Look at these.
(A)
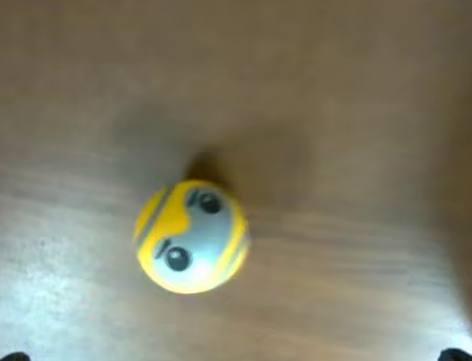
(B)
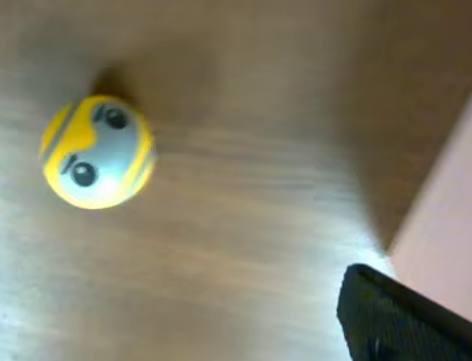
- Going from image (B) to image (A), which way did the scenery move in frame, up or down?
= down
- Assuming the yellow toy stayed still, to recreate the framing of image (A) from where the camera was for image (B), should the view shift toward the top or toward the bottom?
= toward the top
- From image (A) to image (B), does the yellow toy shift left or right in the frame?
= left
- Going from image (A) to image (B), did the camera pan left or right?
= right
